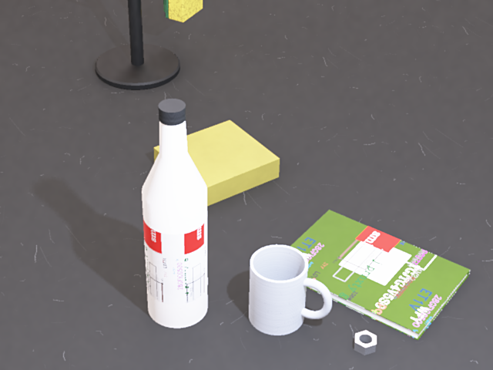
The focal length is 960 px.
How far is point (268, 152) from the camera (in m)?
1.462
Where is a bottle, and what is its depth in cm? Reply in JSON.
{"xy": [175, 227], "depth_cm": 110.9}
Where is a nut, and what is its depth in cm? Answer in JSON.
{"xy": [365, 338], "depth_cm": 118.7}
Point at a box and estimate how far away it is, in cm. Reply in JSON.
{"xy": [229, 160], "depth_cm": 144.1}
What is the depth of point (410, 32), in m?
1.872
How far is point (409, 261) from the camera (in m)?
1.299
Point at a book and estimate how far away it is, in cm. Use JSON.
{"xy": [379, 273], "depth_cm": 127.8}
